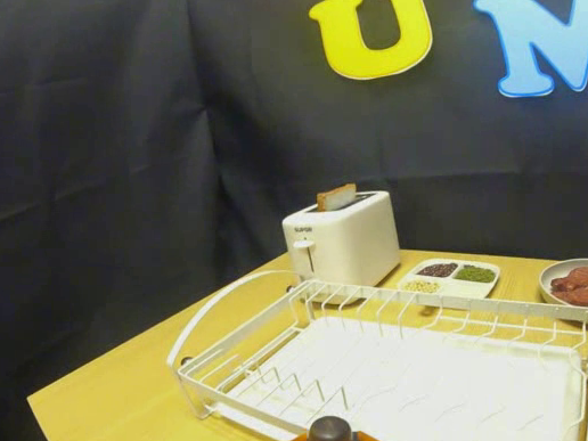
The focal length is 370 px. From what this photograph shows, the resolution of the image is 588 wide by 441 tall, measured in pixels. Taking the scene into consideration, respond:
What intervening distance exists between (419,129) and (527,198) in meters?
0.279

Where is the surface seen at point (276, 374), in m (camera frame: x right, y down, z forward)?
(-0.024, 0.205, 0.404)

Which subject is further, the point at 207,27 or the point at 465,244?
the point at 207,27

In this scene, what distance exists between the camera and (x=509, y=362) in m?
0.324

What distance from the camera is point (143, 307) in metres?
0.964

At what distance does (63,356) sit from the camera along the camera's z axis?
78.2 cm

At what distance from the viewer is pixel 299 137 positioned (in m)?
0.952

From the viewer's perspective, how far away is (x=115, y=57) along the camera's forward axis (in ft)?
2.969

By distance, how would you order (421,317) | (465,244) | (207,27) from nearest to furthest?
(421,317)
(465,244)
(207,27)

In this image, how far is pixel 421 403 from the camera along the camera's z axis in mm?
303

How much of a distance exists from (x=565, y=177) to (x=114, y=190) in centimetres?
104.8

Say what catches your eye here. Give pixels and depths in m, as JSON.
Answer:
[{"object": "light wooden table", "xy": [130, 423], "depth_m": 0.359}]

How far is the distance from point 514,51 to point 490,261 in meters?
0.502

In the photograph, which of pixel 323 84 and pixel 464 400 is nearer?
pixel 464 400

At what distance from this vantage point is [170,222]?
1.030 meters

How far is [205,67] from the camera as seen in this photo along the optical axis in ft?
3.567

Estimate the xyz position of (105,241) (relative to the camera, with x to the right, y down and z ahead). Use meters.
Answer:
(-0.499, 0.039, 0.901)

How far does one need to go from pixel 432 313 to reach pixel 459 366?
151 mm
